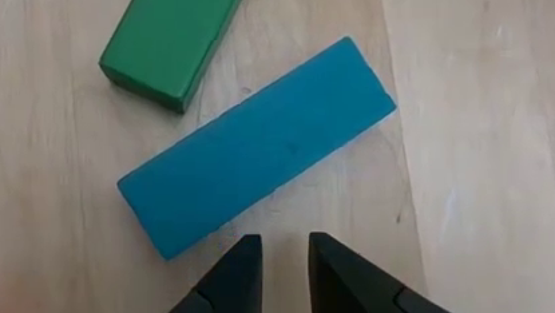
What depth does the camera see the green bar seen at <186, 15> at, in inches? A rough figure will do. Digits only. 4
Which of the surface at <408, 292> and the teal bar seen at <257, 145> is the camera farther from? teal bar seen at <257, 145>
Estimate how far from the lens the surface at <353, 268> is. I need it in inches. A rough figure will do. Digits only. 3
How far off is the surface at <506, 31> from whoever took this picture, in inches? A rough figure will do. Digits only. 6
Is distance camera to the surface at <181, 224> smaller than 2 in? No.
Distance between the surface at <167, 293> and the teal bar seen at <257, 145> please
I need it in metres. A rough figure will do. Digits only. 0.05
